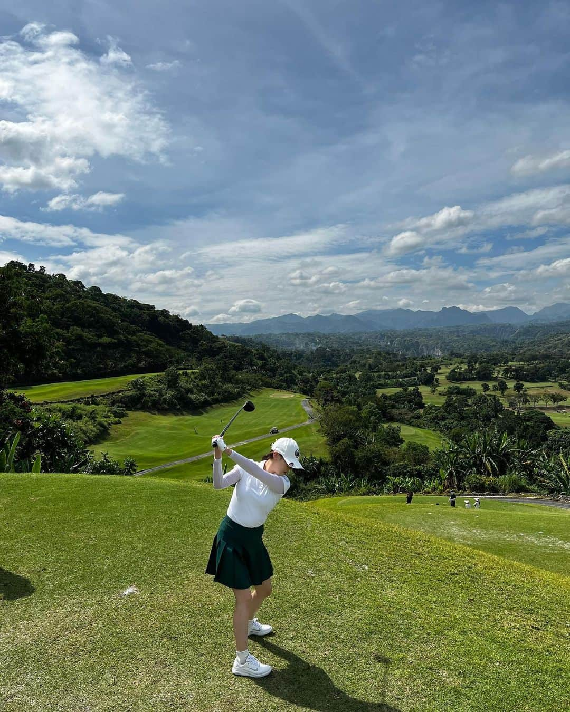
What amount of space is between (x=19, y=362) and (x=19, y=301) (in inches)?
100

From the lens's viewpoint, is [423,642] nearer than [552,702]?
No

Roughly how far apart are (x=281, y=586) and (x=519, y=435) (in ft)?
282

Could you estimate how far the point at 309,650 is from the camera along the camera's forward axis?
4.85m

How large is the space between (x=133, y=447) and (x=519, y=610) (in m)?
58.8

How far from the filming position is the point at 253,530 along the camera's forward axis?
15.0 feet

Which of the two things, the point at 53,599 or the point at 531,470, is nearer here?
the point at 53,599

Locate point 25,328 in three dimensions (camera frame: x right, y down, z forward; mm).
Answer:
(-10609, -1109, 17047)

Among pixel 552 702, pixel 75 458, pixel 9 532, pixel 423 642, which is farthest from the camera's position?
pixel 75 458

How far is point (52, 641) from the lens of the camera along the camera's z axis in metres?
4.75

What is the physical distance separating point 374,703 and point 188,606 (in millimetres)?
2666

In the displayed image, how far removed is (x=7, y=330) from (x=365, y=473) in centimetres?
5143

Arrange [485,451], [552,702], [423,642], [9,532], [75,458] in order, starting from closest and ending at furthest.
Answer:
[552,702] → [423,642] → [9,532] → [75,458] → [485,451]

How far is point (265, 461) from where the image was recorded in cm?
476

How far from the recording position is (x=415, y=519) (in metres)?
15.9

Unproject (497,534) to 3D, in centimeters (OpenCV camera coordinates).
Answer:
(683, 572, 1342)

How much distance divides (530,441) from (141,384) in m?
70.9

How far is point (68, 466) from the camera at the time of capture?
22.1m

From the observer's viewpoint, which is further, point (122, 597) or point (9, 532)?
point (9, 532)

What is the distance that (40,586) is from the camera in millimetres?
5949

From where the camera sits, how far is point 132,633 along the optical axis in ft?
16.2

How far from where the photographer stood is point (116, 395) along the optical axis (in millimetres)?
73188

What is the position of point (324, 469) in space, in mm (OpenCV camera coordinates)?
(5623, 16050, 58938)
